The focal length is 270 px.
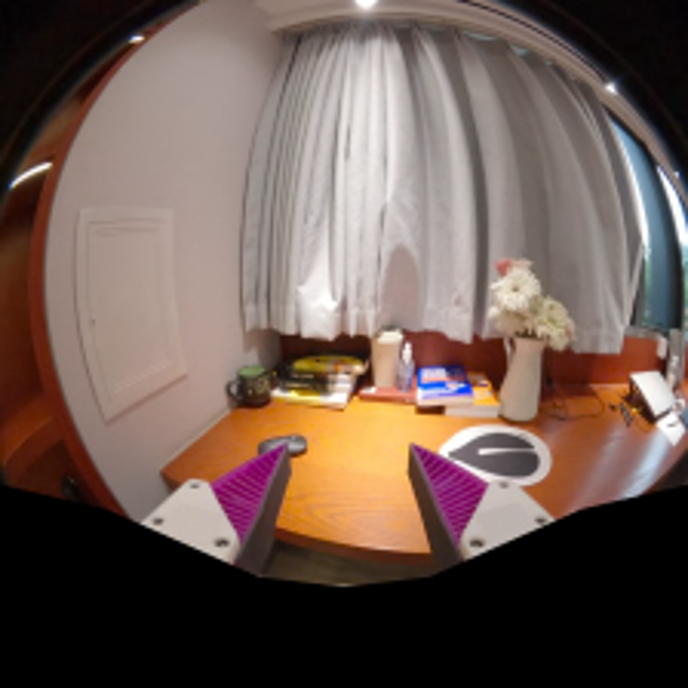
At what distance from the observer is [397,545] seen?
29.6cm

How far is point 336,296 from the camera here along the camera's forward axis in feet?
2.06

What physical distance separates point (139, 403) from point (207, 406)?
0.21 meters

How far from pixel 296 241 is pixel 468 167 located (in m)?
0.48

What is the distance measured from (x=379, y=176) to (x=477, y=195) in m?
0.29

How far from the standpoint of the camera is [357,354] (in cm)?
84.8

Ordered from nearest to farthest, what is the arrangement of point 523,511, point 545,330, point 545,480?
point 523,511 → point 545,480 → point 545,330

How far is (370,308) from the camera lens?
25.80 inches

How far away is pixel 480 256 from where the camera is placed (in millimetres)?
663

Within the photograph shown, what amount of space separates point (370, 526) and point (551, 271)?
829 millimetres

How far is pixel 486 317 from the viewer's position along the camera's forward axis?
64.0 centimetres

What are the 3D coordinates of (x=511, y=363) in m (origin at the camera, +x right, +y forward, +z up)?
(0.422, 0.585, -0.053)

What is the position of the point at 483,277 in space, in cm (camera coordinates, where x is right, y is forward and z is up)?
(37.8, 64.7, 17.7)

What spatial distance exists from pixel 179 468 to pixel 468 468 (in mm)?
583

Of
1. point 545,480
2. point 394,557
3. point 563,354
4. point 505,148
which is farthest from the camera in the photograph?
point 563,354

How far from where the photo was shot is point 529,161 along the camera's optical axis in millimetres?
545

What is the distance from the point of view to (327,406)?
69.9 centimetres

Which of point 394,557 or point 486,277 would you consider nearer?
point 394,557

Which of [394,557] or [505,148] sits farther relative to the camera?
[505,148]

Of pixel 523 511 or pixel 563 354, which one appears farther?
pixel 563 354

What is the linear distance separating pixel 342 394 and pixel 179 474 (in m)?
0.46

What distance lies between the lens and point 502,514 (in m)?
0.07

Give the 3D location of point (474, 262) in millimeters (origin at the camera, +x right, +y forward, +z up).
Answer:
(312, 573, 194)
